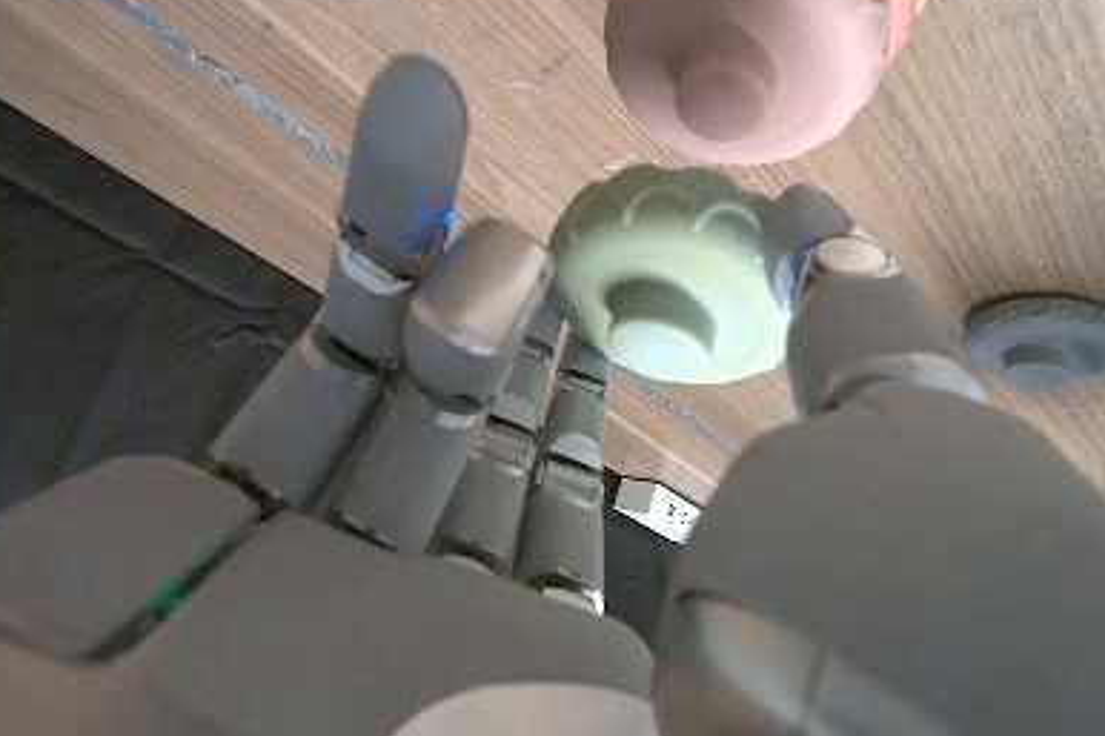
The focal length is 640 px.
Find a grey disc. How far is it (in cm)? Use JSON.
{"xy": [1034, 342], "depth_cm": 29.0}
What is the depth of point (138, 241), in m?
0.556
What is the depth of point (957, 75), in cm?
21.0
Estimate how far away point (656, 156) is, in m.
0.295
